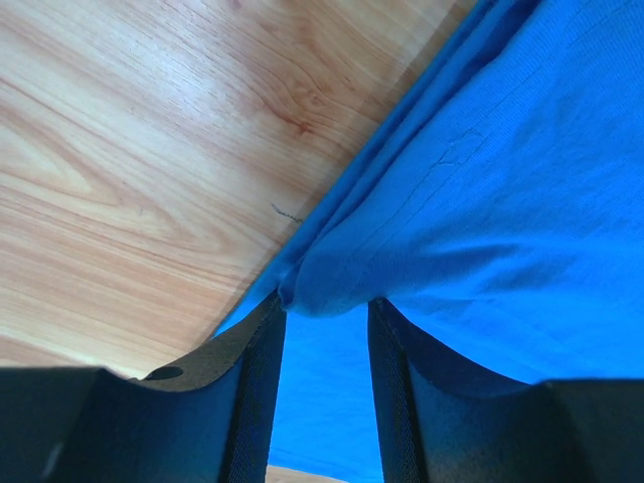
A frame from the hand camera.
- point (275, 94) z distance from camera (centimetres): 10
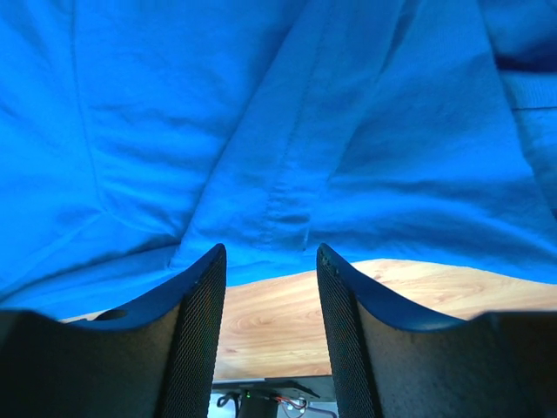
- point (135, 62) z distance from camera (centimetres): 12
